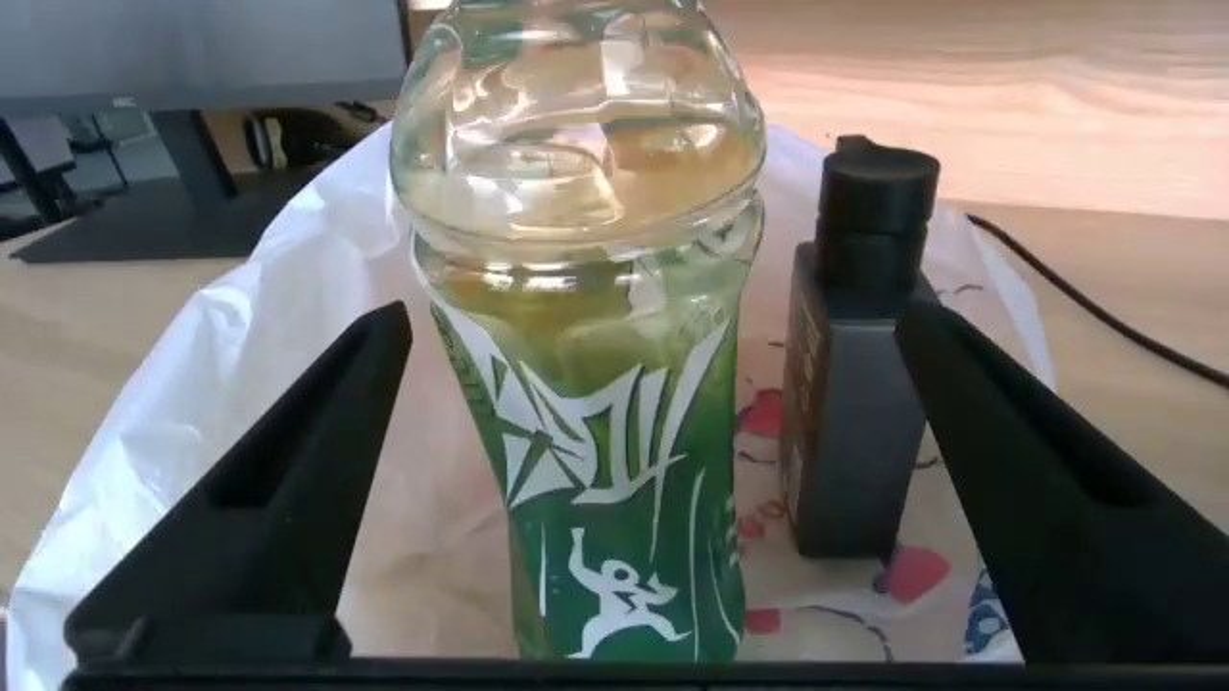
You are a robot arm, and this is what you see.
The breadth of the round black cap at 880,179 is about 2.9 centimetres.
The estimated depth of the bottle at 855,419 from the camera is 18.3 centimetres.
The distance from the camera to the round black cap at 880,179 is 16.4 centimetres.
